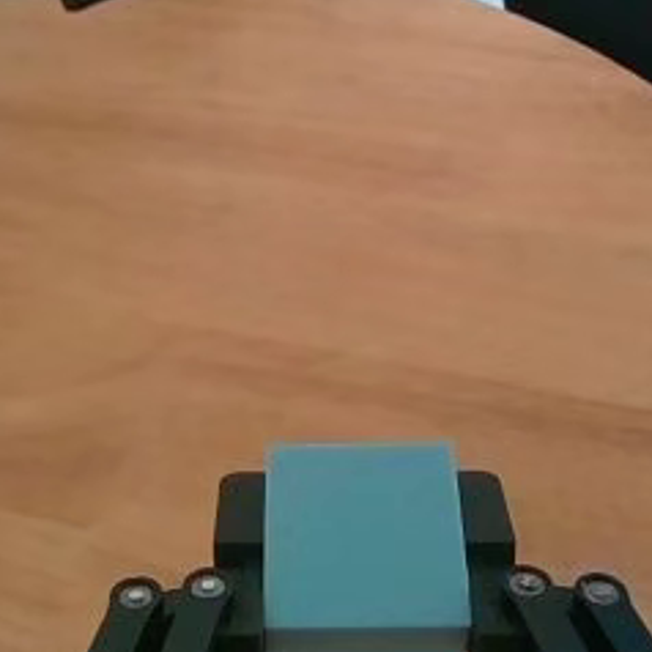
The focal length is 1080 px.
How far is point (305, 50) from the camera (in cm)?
44.9
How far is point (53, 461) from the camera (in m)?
0.31
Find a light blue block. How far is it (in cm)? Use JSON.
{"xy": [365, 532], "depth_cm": 15.5}
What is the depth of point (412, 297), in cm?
34.7
